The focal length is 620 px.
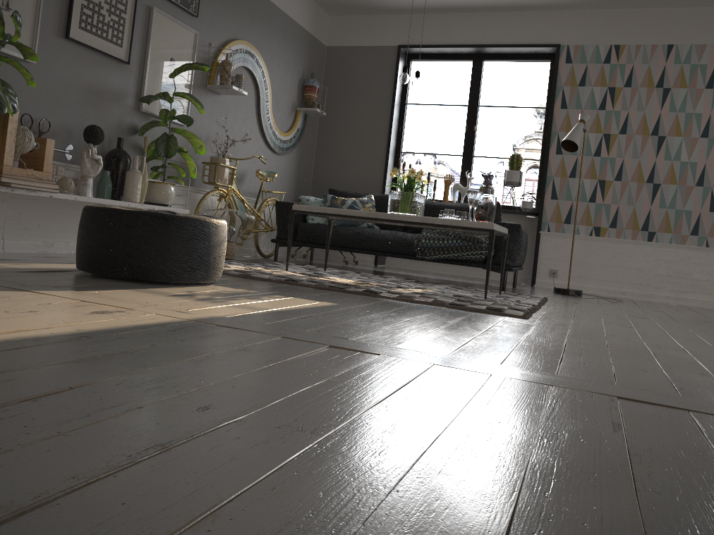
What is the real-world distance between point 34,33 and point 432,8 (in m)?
4.55

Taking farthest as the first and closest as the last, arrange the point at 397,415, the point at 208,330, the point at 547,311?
1. the point at 547,311
2. the point at 208,330
3. the point at 397,415

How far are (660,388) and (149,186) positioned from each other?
3858 millimetres

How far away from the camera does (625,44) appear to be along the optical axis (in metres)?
6.37

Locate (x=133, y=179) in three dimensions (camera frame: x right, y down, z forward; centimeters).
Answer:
(-156, -61, 432)

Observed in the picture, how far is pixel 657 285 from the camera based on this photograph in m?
6.31

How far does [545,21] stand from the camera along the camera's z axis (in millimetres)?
6644

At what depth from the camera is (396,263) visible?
754 cm

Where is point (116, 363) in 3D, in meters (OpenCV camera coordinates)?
(-0.52, 0.21, 1.37)

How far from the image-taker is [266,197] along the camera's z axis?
6218 mm

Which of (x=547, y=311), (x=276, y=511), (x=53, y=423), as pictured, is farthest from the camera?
(x=547, y=311)

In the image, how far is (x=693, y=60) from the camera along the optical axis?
6.15 m

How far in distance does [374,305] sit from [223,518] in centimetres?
237

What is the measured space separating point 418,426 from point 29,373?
74cm

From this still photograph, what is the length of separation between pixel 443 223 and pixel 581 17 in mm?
3877

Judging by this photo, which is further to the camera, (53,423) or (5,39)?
(5,39)

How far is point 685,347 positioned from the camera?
2.80 m

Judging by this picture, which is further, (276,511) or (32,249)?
(32,249)

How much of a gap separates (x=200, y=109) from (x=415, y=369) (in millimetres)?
3731

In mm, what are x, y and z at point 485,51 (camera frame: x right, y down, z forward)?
(1464, -2465, 6986)

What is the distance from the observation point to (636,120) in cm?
635

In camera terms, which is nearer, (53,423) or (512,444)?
(53,423)

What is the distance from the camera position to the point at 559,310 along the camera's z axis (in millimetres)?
3967
